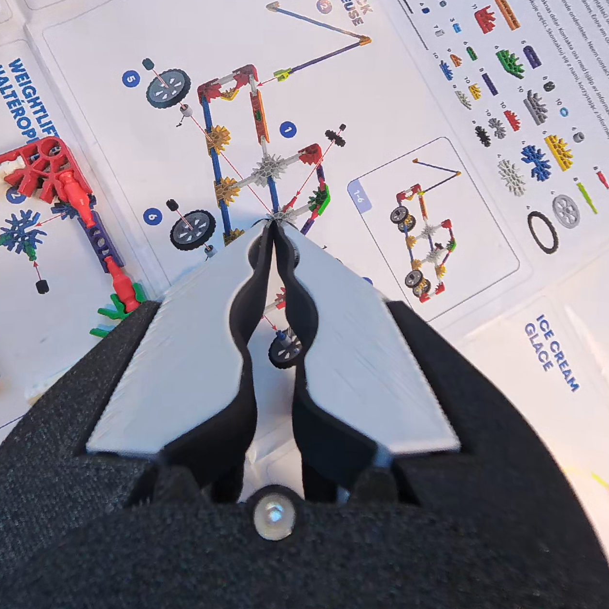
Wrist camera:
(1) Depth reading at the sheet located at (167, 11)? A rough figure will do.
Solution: 14 cm
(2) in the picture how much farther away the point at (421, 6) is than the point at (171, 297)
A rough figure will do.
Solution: 7 cm
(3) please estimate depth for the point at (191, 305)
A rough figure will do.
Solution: 9 cm
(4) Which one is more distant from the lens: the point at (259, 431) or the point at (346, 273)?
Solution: The point at (259, 431)
